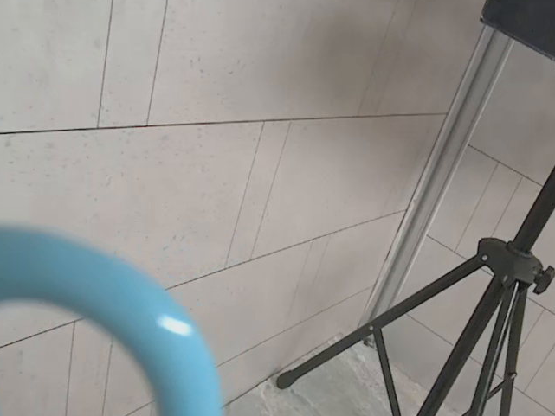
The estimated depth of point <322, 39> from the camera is 0.498 m.
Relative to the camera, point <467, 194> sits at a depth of 0.824 m.
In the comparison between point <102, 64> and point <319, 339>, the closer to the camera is point <102, 64>.
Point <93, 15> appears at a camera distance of 0.337 m.
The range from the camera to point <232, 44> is 0.425 m.
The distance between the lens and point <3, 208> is 0.342 m.
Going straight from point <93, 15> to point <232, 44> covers 0.109 m.
